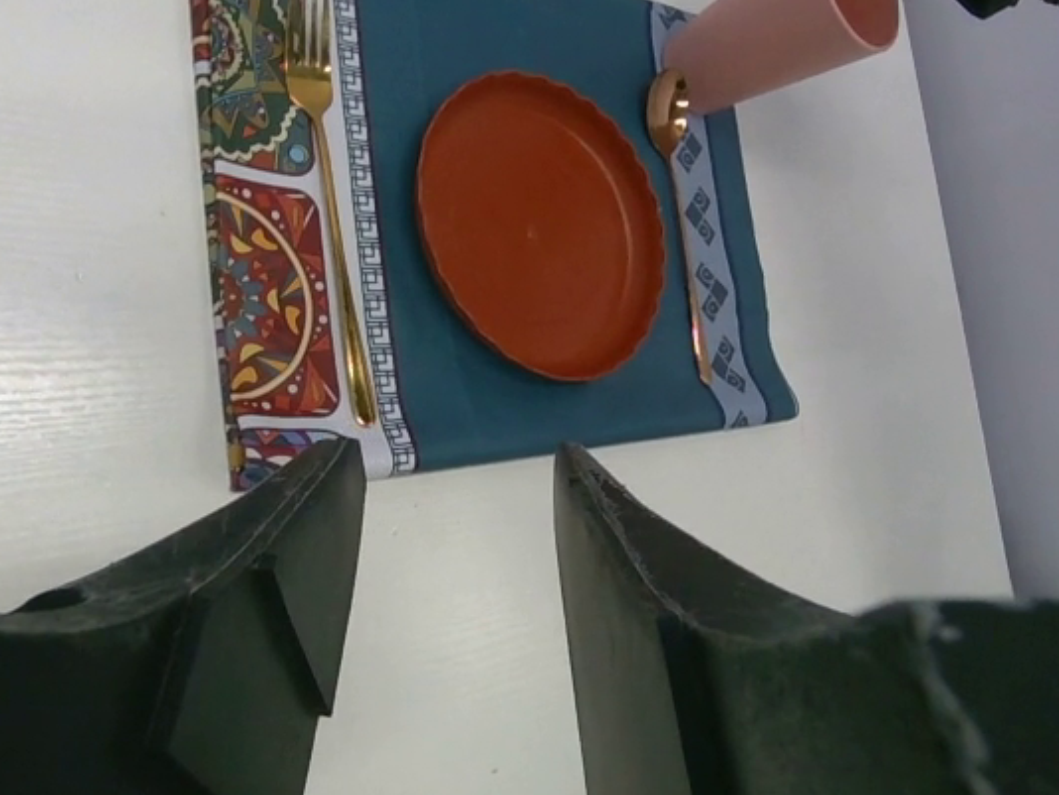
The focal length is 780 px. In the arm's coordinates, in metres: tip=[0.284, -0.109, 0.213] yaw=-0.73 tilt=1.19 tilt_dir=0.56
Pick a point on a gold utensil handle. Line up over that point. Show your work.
Gold utensil handle: pixel (357, 361)
Going straight down, the gripper lands at: (183, 492)
Error right in the picture ≈ 0.072 m
Error up in the picture ≈ 0.063 m
Picture right, in the arm's axes = (cos(yaw), sin(yaw)) = (cos(-0.73), sin(-0.73)) = (0.745, -0.667)
Picture up, in the arm's axes = (-sin(yaw), cos(yaw)) = (0.667, 0.745)
Move = error right * picture right + error up * picture up = 0.072 * (0.745, -0.667) + 0.063 * (0.667, 0.745) = (0.096, -0.001) m
Target = tip + move = (0.284, -0.109) + (0.096, -0.001) = (0.380, -0.110) m
Length of the move = sqrt(0.096^2 + (-0.001)^2) = 0.096 m
Lined up before the move (within 0.02 m)? 0.096 >= 0.02, so no
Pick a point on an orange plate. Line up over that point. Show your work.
Orange plate: pixel (542, 230)
Going straight down, the gripper lands at: (183, 492)
Error right in the picture ≈ 0.184 m
Error up in the picture ≈ 0.155 m
Picture right, in the arm's axes = (cos(yaw), sin(yaw)) = (cos(-0.73), sin(-0.73)) = (0.745, -0.667)
Picture up, in the arm's axes = (-sin(yaw), cos(yaw)) = (0.667, 0.745)
Move = error right * picture right + error up * picture up = 0.184 * (0.745, -0.667) + 0.155 * (0.667, 0.745) = (0.240, -0.007) m
Target = tip + move = (0.284, -0.109) + (0.240, -0.007) = (0.524, -0.116) m
Length of the move = sqrt(0.240^2 + (-0.007)^2) = 0.240 m
Lined up before the move (within 0.02 m)? 0.240 >= 0.02, so no
